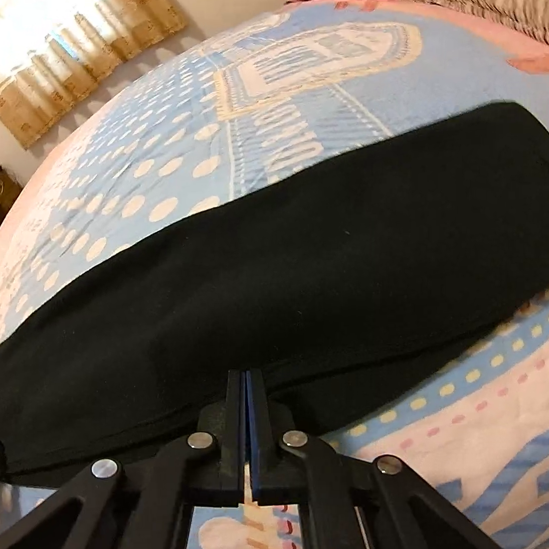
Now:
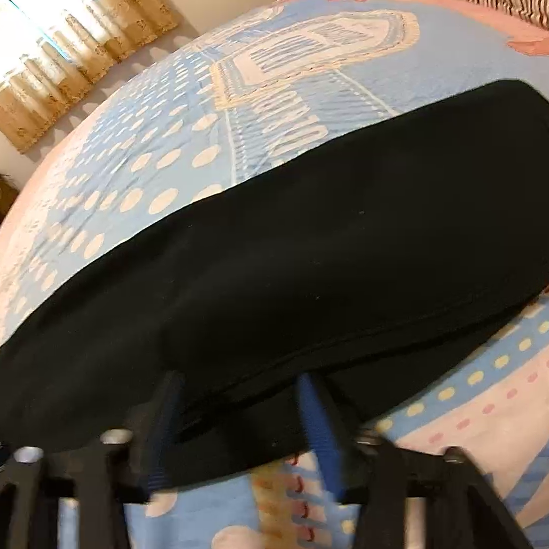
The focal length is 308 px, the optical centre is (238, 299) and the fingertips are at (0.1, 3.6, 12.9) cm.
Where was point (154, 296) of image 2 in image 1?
[151, 304]
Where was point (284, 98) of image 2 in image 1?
[284, 112]
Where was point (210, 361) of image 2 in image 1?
[203, 366]
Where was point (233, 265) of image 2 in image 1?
[227, 278]
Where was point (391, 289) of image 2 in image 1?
[370, 306]
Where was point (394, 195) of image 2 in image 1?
[379, 217]
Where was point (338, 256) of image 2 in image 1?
[323, 274]
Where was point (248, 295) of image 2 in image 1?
[240, 308]
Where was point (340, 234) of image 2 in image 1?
[326, 253]
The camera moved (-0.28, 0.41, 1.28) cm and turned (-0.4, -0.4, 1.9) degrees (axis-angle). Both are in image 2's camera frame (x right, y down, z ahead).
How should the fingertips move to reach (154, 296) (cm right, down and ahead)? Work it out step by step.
Same point in image 1: (151, 304)
Lens distortion: small
With the camera's turn undone = (151, 304) rotated by (0.4, 0.4, -1.9) degrees = (154, 305)
Parallax in y = 305 - 296 = 9 px, too small to triangulate
Depth by eye: about 17.0 cm
Right of the camera: about -4.8 cm
Down from the camera: about -0.2 cm
From the fingertips = (right, down, depth) - fingertips = (-4.8, -0.2, 17.0) - (0.1, 3.6, 12.9) = (-4.9, -3.8, 4.1) cm
If I closed now, would that point be between the fingertips? no
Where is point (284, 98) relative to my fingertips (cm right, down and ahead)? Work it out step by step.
Same point in image 1: (284, 112)
Lens distortion: too large to triangulate
Depth by eye: about 24.6 cm
Right of the camera: about 4.4 cm
Down from the camera: about -19.1 cm
From the fingertips = (right, down, depth) - fingertips = (4.4, -19.1, 24.6) - (0.1, 3.6, 12.9) = (4.3, -22.7, 11.7) cm
If I closed now, would that point be between the fingertips? no
